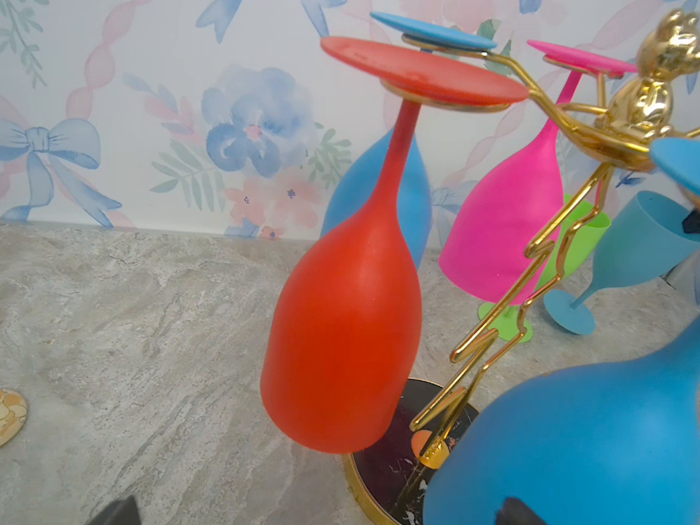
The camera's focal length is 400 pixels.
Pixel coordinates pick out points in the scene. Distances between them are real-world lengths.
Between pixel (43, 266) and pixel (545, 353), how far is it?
approx 635 mm
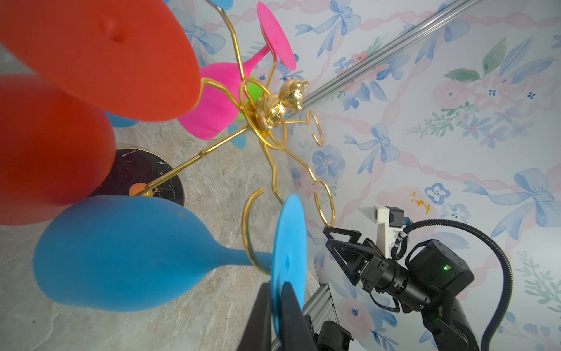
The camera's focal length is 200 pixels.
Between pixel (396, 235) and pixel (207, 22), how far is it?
approx 613 mm
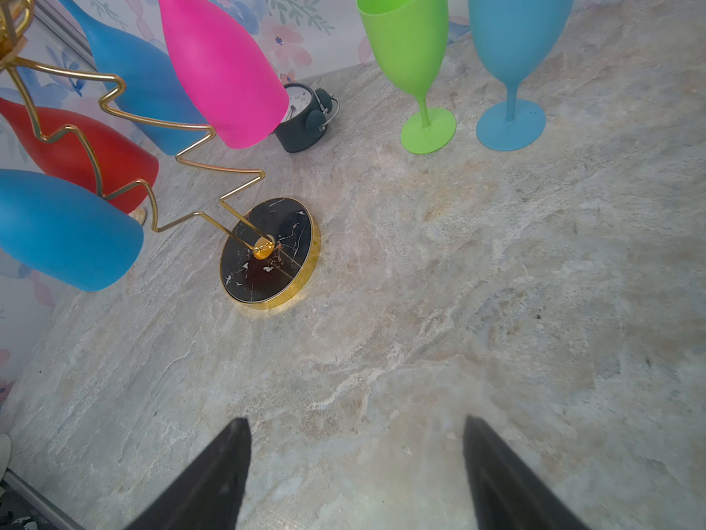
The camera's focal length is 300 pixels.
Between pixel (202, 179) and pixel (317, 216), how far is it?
approx 289 mm
